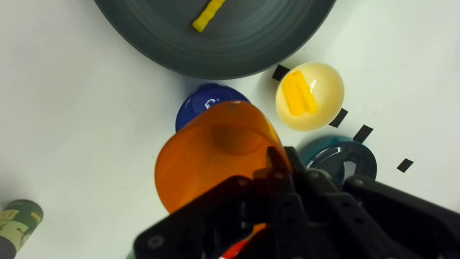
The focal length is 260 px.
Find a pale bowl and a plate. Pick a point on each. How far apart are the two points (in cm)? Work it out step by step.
Pale bowl: at (329, 91), depth ≈ 31.8 cm
Plate: at (222, 59), depth ≈ 28.9 cm
Difference in the image plane ≈ 13.0 cm
Depth difference = 31.8 - 28.9 = 2.9 cm
Total distance = √(difference in the image plane² + depth difference²) = √(13.0² + 2.9²) = 13.3 cm
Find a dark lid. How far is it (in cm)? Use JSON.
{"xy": [332, 158], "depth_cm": 34.8}
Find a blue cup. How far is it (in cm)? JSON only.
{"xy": [201, 102], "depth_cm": 24.0}
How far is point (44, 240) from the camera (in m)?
0.356
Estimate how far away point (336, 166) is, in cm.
35.3
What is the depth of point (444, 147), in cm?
41.5
